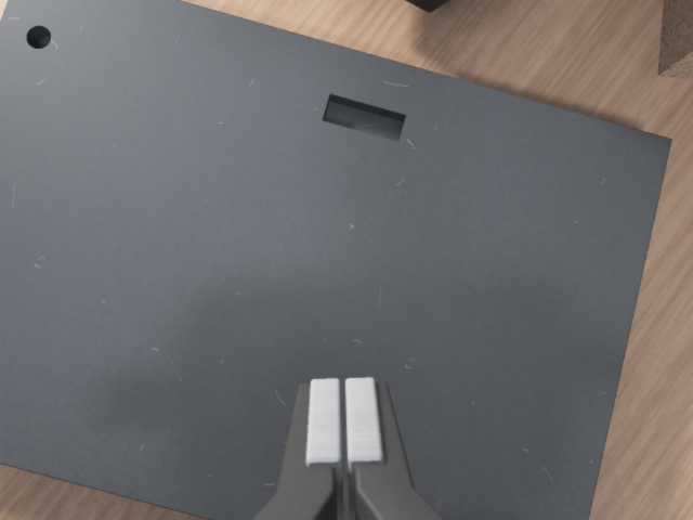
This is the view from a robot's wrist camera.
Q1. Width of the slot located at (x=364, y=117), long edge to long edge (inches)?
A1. 0.3 in

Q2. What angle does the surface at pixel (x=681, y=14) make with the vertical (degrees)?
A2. 0 degrees

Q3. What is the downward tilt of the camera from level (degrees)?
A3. 85 degrees

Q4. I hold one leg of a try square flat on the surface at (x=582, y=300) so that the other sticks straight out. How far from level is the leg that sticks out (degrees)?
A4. 90 degrees

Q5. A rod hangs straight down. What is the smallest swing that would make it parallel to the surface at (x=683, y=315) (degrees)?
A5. 90 degrees

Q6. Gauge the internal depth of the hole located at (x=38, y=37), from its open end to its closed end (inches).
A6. 0.2 in

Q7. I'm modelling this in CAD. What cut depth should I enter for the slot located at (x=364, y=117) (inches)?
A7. 0.2 in

